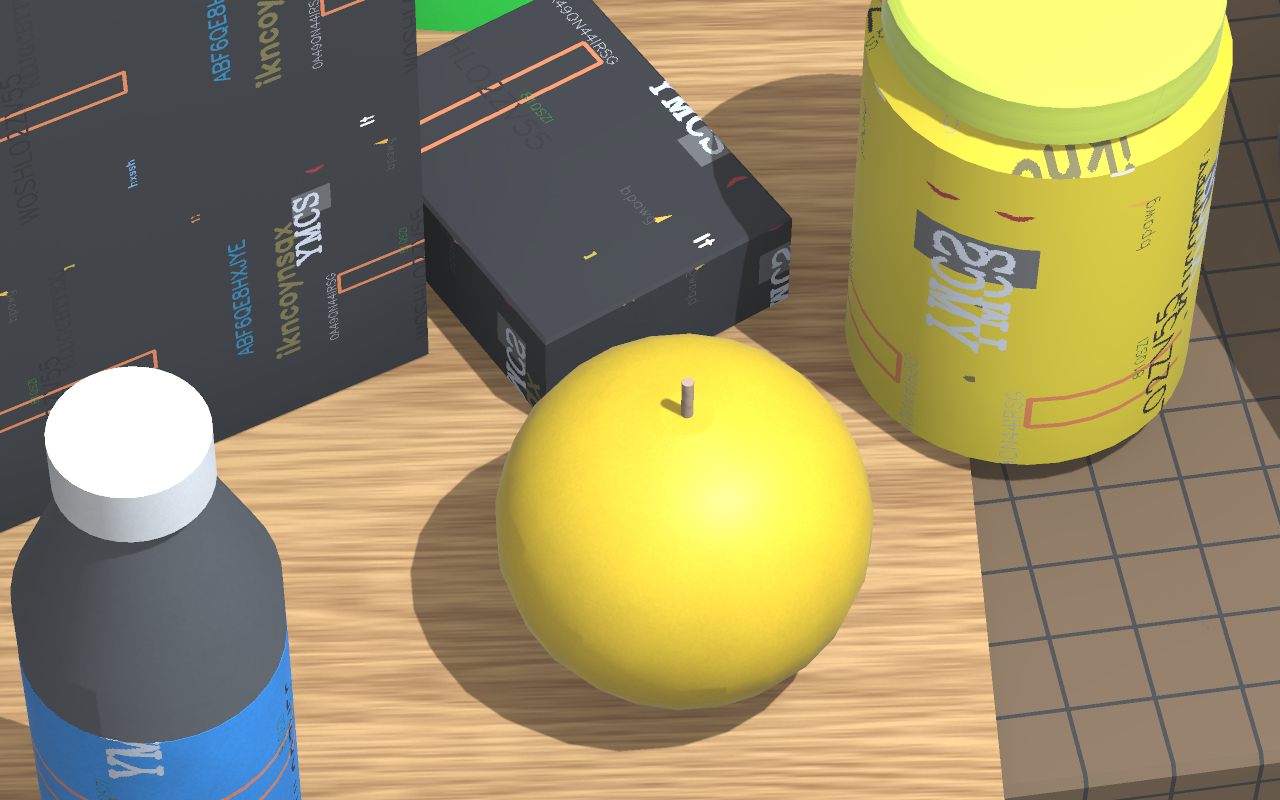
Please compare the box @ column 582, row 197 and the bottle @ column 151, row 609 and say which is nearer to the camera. the bottle
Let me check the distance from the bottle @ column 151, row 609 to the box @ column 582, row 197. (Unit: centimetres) 21.8 centimetres
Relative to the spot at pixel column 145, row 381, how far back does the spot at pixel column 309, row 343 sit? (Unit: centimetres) 17.4 centimetres
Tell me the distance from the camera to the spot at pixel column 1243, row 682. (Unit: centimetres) 101.5 centimetres
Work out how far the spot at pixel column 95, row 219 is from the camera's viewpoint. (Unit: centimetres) 97.3 centimetres
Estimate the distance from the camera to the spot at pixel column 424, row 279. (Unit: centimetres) 104.3 centimetres
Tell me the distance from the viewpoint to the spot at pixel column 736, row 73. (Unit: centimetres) 111.8 centimetres
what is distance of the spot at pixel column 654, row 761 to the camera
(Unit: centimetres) 99.7 centimetres
